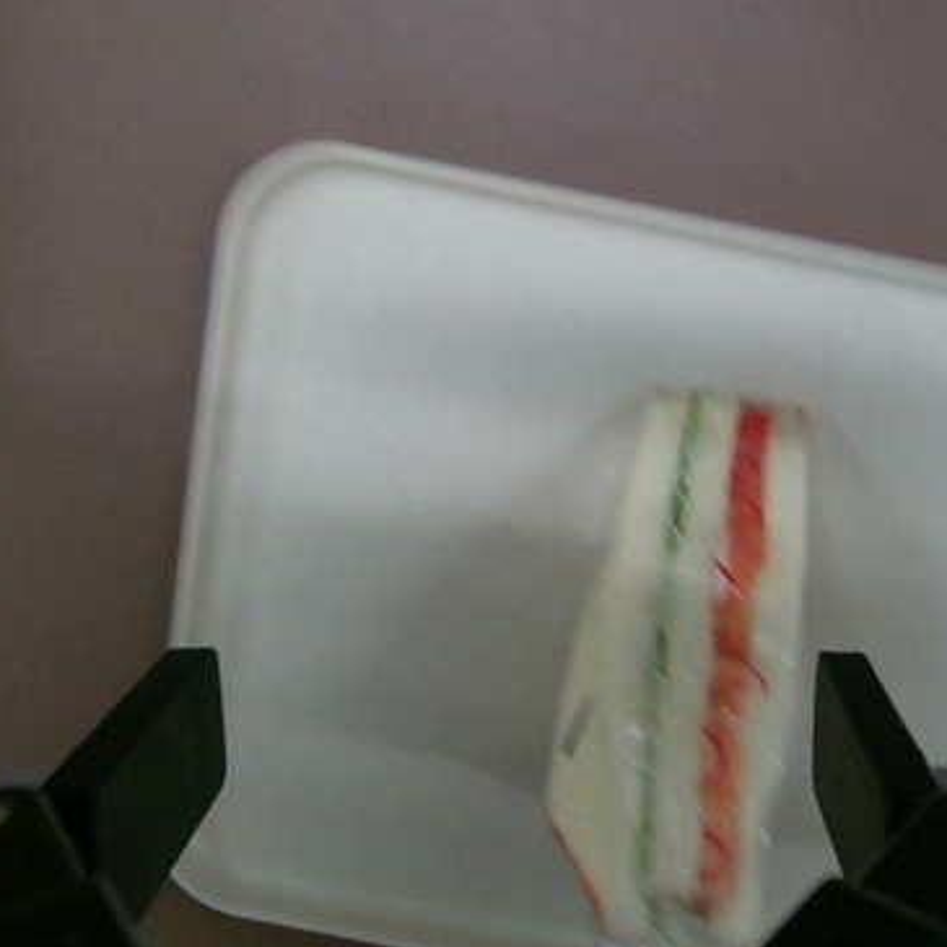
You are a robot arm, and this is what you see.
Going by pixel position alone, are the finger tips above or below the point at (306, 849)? above
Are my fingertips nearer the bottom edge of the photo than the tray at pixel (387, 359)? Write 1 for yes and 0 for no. 1
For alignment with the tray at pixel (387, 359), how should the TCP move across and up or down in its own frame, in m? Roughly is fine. left: 0.05, up: 0.02
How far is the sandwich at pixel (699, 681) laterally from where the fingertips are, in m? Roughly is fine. right: 0.04
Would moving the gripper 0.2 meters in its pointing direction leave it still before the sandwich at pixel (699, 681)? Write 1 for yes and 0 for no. 0
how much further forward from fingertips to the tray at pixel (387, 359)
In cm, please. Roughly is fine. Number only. 16
